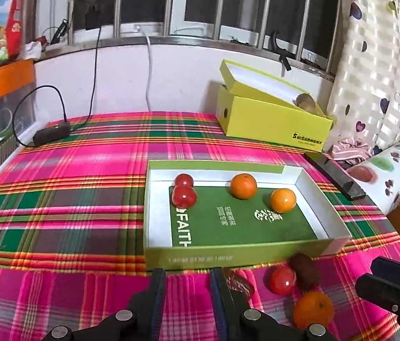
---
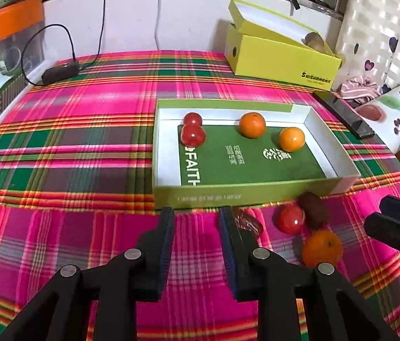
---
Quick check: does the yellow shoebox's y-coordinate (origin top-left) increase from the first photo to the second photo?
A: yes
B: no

B: no

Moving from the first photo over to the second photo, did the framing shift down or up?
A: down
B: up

A: down

